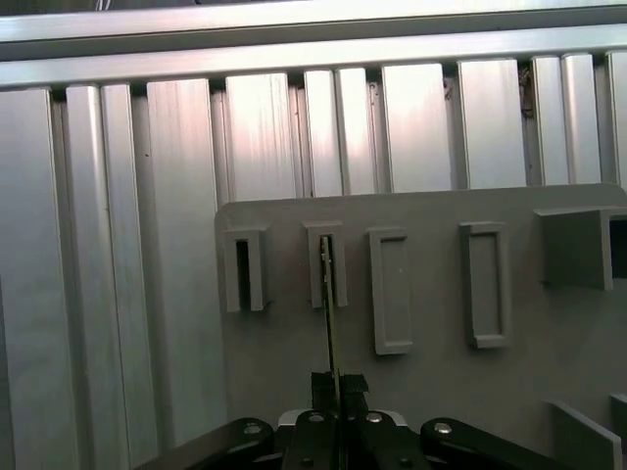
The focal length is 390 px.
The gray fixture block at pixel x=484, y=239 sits 18.1cm from the camera.
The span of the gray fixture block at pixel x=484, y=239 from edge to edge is 2.0cm.
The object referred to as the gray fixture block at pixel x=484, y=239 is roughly 5.8cm long.
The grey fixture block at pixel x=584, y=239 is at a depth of 16.2cm.
